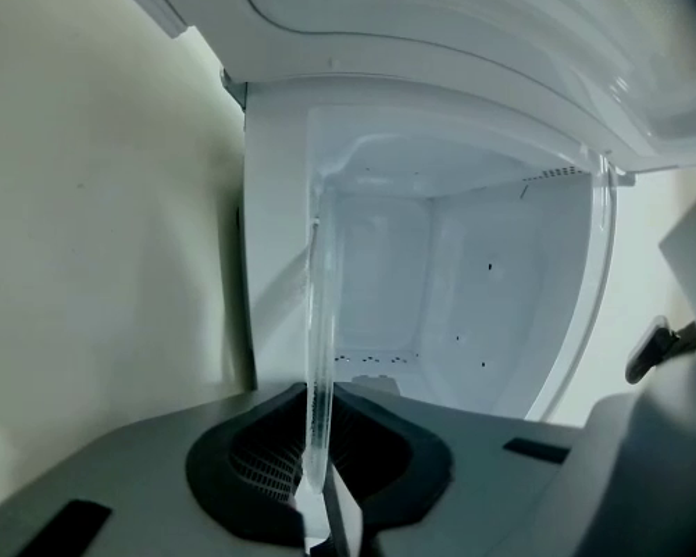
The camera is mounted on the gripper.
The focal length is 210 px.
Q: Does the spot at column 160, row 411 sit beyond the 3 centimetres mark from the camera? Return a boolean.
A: true
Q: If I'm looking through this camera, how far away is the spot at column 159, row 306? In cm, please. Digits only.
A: 7.6
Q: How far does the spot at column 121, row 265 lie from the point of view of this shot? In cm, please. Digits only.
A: 5.3
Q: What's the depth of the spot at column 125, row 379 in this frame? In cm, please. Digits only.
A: 5.2
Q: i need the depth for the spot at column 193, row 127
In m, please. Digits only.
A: 0.081
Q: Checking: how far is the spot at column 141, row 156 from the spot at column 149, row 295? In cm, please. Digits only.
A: 6.2
